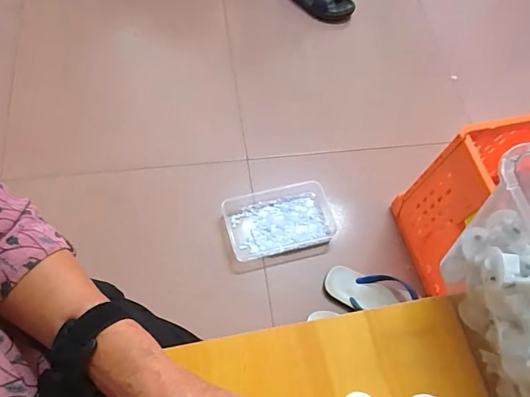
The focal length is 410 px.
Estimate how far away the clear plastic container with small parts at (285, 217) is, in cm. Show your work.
Endpoints: (226, 235), (332, 210)
Actual span: about 24.7 cm
Span in the image = sqrt((332 - 226)^2 + (235 - 210)^2) = 109 px
Distance = focal length * actual span / span in the image = 410 * 24.7 / 109 = 92.9 cm
